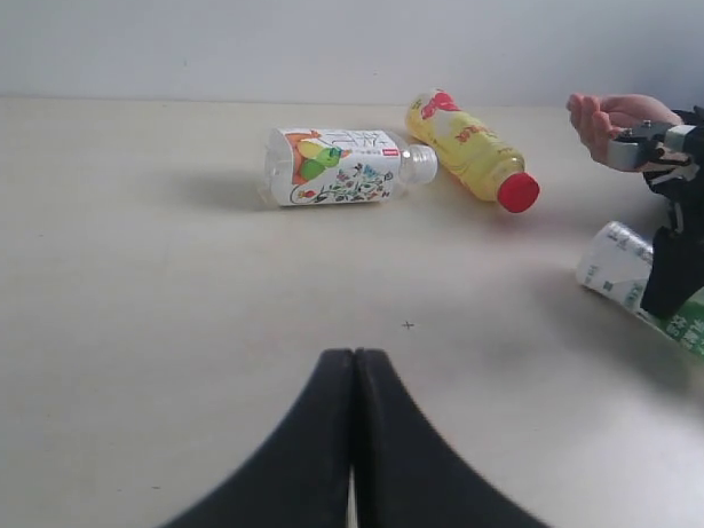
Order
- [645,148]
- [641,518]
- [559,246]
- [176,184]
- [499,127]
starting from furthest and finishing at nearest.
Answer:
1. [499,127]
2. [559,246]
3. [176,184]
4. [645,148]
5. [641,518]

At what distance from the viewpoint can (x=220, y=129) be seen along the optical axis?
628 mm

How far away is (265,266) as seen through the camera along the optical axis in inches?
17.88

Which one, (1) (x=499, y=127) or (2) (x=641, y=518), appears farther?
(1) (x=499, y=127)

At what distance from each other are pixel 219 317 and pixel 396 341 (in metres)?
0.130

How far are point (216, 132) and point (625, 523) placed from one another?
20.24 inches

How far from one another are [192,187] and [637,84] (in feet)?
2.807

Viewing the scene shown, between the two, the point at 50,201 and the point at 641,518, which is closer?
the point at 641,518

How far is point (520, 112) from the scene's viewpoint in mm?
903

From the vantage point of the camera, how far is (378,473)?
0.244 feet

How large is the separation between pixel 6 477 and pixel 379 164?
385 millimetres

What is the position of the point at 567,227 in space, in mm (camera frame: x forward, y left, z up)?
(624, -238, 41)

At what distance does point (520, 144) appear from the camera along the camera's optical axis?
2.600ft

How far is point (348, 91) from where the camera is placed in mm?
762

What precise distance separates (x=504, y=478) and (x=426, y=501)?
310 mm

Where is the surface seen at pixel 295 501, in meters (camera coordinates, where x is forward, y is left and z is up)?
(0.066, 0.006, -0.027)

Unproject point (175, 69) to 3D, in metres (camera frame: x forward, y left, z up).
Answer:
(0.638, 0.201, 0.222)

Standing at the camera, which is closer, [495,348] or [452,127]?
[495,348]

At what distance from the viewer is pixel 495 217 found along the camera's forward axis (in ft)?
1.990

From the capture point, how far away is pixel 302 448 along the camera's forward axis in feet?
0.261

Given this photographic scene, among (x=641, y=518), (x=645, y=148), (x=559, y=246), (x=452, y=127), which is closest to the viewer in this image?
(x=641, y=518)

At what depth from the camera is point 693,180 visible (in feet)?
1.245

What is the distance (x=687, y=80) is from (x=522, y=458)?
99.2 cm
